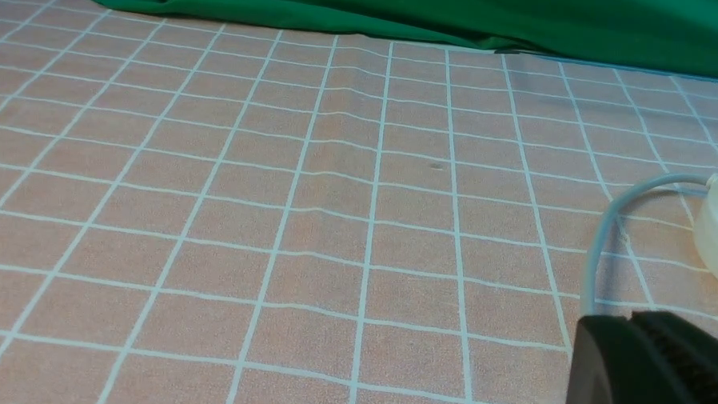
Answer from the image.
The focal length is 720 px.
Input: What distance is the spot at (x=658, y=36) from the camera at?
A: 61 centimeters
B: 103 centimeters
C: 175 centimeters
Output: A
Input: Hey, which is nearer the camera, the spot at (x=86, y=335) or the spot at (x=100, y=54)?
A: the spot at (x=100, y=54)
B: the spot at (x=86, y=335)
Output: B
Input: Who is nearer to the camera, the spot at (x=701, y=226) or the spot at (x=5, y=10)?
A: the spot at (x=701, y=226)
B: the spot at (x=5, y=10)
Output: A
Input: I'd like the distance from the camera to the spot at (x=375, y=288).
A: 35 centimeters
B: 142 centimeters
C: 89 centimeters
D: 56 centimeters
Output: A
